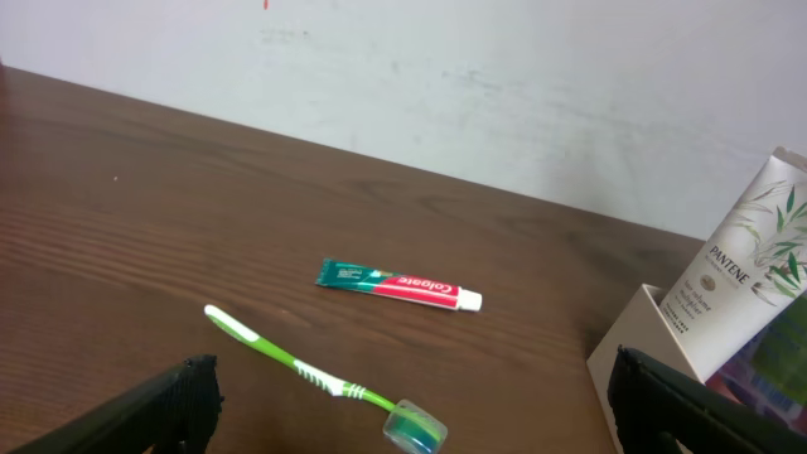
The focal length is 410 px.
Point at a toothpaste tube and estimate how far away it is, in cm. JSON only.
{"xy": [348, 276], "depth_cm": 36.2}
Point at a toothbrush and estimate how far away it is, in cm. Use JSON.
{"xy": [416, 430], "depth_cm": 25.2}
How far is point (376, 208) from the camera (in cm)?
49.5
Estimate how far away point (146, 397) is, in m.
0.071
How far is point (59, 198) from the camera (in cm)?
37.3
